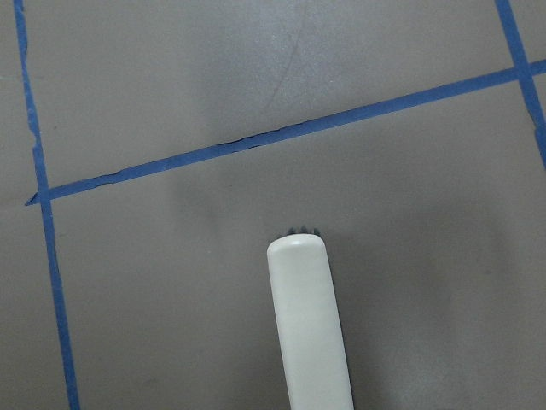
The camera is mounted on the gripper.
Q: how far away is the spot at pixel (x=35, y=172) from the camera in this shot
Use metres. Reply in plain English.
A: Its depth is about 0.347 m.
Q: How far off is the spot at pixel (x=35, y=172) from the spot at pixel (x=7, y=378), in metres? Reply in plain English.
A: approx 0.178 m
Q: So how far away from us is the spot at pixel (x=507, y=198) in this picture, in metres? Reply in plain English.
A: The camera is 0.288 m from the spot at pixel (x=507, y=198).
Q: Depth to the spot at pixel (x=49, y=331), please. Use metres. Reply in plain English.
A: 0.334 m.
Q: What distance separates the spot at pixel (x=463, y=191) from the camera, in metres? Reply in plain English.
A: Roughly 0.293 m.
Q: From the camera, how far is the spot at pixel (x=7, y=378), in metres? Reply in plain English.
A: The camera is 0.336 m from the spot at pixel (x=7, y=378).
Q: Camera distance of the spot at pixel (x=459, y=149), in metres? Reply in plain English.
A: Depth: 0.296 m.
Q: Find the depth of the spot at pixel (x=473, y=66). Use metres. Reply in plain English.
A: Roughly 0.299 m from the viewpoint.
